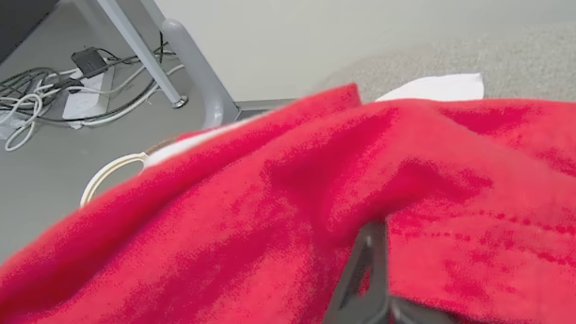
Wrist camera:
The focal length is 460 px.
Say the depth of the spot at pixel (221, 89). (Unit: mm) About 881 mm.
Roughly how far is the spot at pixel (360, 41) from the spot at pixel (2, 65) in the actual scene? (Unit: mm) About 1597 mm.
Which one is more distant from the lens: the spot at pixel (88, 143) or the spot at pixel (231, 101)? The spot at pixel (88, 143).
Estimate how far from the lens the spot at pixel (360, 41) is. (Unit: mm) About 686 mm.
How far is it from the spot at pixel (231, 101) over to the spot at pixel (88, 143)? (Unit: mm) About 479 mm.
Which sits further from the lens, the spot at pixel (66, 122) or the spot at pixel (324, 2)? The spot at pixel (66, 122).
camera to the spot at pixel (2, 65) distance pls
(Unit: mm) About 1864 mm.
